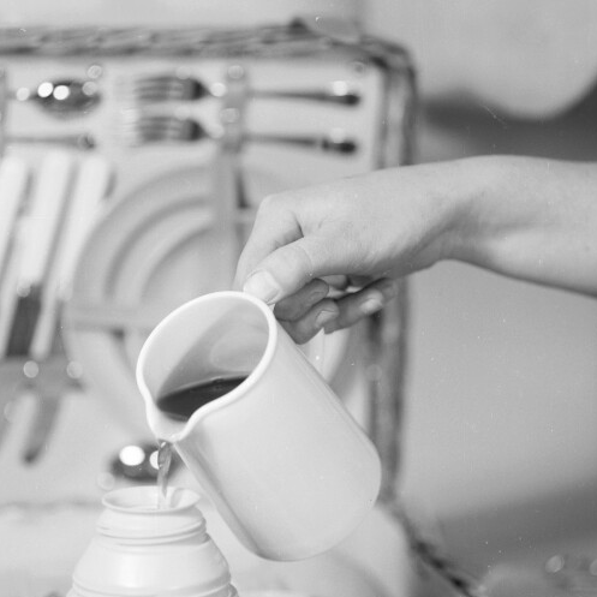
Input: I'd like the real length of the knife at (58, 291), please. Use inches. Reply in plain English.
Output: I make the knife at (58, 291) about 7.9 in.
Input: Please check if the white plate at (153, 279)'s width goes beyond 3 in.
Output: Yes
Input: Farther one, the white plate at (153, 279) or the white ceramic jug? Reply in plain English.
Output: The white plate lies farther out.
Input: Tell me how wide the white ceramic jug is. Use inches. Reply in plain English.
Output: Close to 2.8 in.
